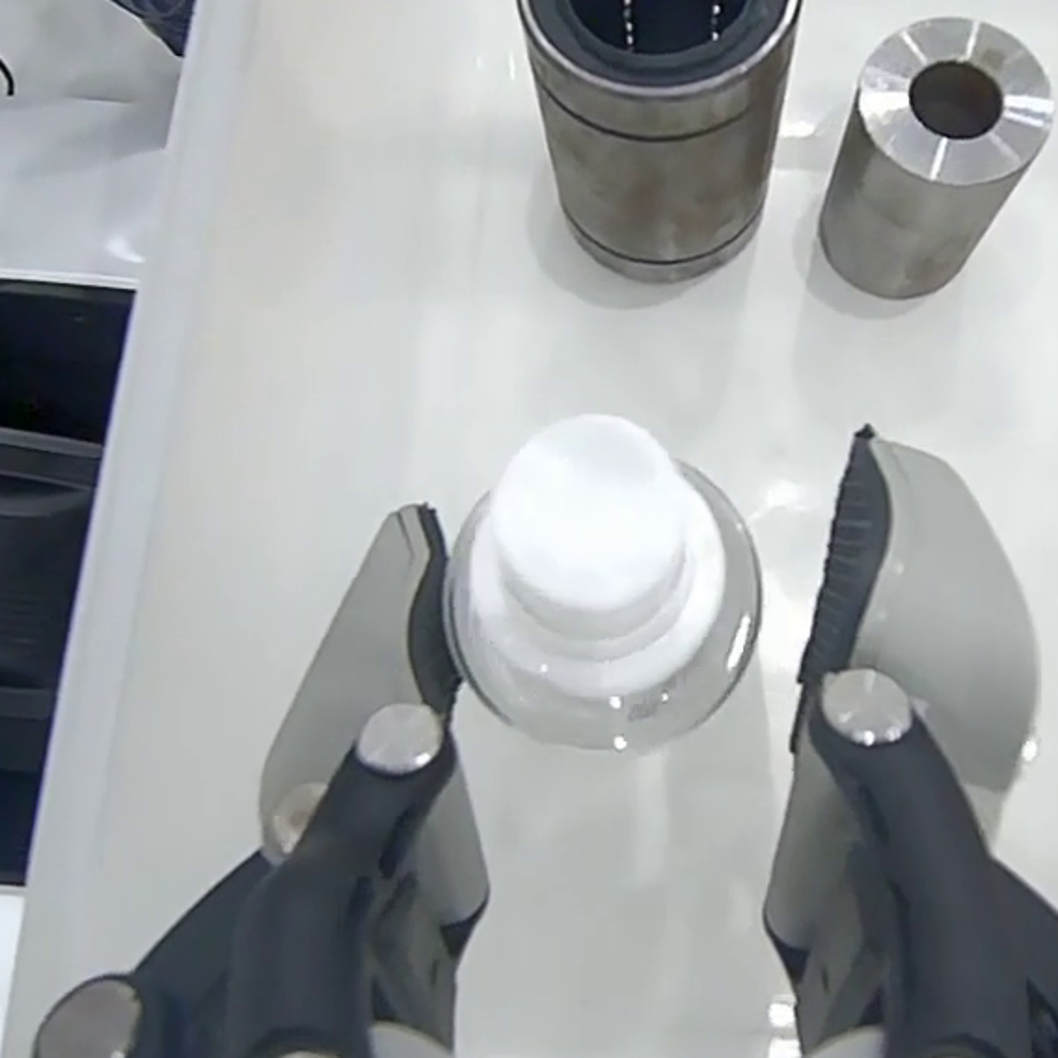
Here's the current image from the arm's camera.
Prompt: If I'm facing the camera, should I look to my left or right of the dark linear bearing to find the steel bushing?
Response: left

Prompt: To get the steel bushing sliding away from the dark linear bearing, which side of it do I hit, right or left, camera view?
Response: left

